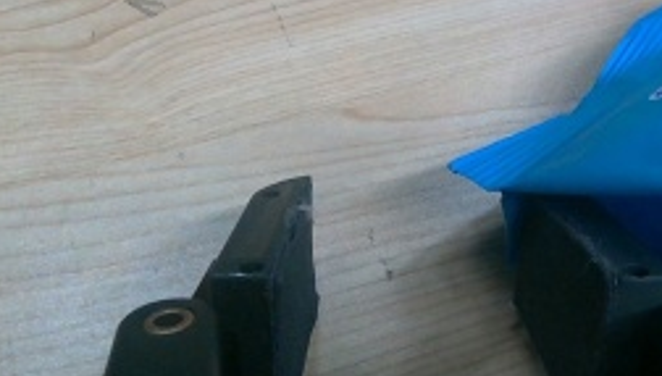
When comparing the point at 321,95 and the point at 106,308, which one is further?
the point at 321,95

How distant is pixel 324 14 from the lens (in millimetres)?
149

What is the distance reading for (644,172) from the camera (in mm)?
74

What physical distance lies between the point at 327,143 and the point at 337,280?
0.107 feet

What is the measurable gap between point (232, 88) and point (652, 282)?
0.10 metres

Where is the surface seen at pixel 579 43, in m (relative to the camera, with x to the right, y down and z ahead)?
(0.066, -0.039, 0.149)

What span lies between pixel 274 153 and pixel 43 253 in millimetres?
50

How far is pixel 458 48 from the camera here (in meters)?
0.15

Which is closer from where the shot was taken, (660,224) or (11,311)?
(660,224)

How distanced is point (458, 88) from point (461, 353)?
6.5cm

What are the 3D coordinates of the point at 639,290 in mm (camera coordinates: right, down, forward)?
(38, 13, 68)

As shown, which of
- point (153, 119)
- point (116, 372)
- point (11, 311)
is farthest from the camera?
point (153, 119)

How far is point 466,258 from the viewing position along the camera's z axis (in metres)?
0.12

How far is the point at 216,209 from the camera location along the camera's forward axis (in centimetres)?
12.1

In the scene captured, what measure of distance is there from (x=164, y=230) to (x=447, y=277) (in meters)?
0.06

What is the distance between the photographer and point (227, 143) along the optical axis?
12.9cm

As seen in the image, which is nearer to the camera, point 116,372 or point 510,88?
point 116,372

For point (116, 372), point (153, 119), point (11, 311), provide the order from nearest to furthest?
1. point (116, 372)
2. point (11, 311)
3. point (153, 119)

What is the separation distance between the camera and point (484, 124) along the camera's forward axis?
0.442 feet

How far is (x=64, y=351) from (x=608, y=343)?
0.09 metres

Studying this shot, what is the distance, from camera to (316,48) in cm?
14.4

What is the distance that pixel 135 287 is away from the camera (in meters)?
0.11

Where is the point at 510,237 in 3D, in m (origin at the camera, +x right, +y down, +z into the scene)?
(0.033, 0.009, 0.103)
